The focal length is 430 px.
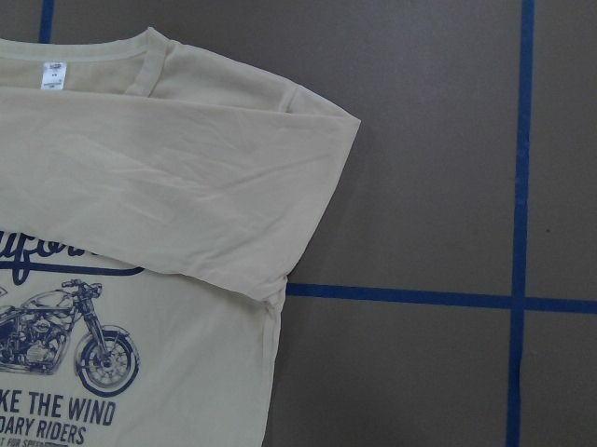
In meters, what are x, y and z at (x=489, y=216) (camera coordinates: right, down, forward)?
(0.148, -0.004, 0.336)

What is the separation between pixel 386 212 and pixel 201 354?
18.2 cm

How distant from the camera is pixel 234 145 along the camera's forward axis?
1.135 ft

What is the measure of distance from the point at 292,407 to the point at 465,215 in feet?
0.657

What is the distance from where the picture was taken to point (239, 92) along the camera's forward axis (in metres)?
0.351

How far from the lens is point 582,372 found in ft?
1.062

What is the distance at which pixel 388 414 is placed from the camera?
12.92 inches

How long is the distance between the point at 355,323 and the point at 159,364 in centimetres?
15.6

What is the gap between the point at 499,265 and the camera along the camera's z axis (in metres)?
0.333

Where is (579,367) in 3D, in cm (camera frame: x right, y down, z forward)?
(21.1, 11.0, 32.4)

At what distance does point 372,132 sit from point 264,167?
91 mm

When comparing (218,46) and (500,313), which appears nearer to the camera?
(500,313)

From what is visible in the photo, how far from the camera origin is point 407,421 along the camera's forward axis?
1.073ft

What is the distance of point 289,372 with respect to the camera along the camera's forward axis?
0.334 metres

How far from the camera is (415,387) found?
12.94 inches

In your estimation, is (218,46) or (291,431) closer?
(291,431)

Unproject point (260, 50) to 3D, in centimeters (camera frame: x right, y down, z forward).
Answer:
(-3.2, -14.2, 35.6)

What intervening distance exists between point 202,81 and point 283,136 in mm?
82

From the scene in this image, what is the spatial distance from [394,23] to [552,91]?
137 millimetres

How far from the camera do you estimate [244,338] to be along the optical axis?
33.5cm

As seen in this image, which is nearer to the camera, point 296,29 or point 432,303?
point 432,303
